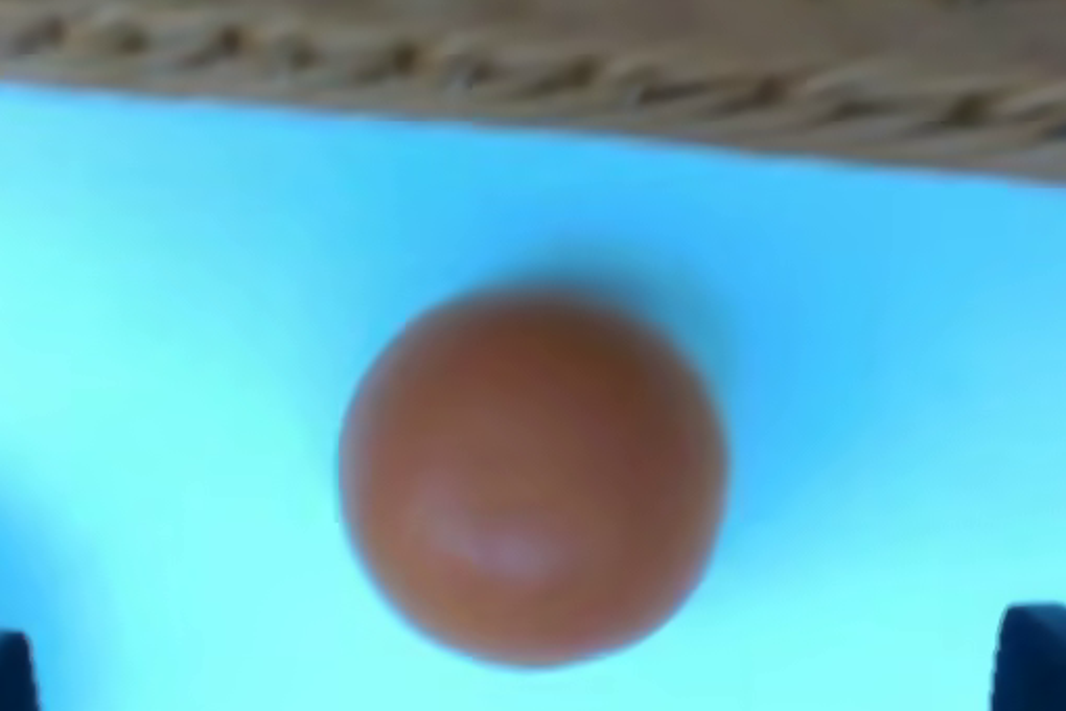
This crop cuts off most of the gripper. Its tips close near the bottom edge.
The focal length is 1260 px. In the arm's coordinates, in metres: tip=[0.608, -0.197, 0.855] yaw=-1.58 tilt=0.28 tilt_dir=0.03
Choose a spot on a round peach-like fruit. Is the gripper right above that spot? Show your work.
Round peach-like fruit: pixel (534, 473)
Going straight down, the gripper lands at: (506, 512)
Error right in the image ≈ 0.004 m
Error up in the image ≈ 0.006 m
Image right, in the arm's axes = (cos(yaw), sin(yaw)) = (cos(-1.58), sin(-1.58)) = (-0.009, -1.000)
Image up, in the arm's axes = (-sin(yaw), cos(yaw)) = (1.000, -0.009)
Move = error right * image right + error up * image up = 0.004 * (-0.009, -1.000) + 0.006 * (1.000, -0.009) = (0.006, -0.004) m
Goal = tip + move = (0.608, -0.197) + (0.006, -0.004) = (0.614, -0.201) m
Distance to move = sqrt(0.006^2 + (-0.004)^2) = 0.007 m
Lined up (within 0.02 m)? 0.007 < 0.02, so yes
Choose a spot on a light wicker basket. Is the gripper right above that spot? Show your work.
Light wicker basket: pixel (473, 53)
Going straight down, the gripper lands at: (506, 512)
Error right in the image ≈ -0.005 m
Error up in the image ≈ 0.067 m
Image right, in the arm's axes = (cos(yaw), sin(yaw)) = (cos(-1.58), sin(-1.58)) = (-0.009, -1.000)
Image up, in the arm's axes = (-sin(yaw), cos(yaw)) = (1.000, -0.009)
Move = error right * image right + error up * image up = -0.005 * (-0.009, -1.000) + 0.067 * (1.000, -0.009) = (0.067, 0.004) m
Goal = tip + move = (0.608, -0.197) + (0.067, 0.004) = (0.675, -0.193) m
Distance to move = sqrt(0.067^2 + 0.004^2) = 0.067 m
Lined up (within 0.02 m)? 0.067 >= 0.02, so no
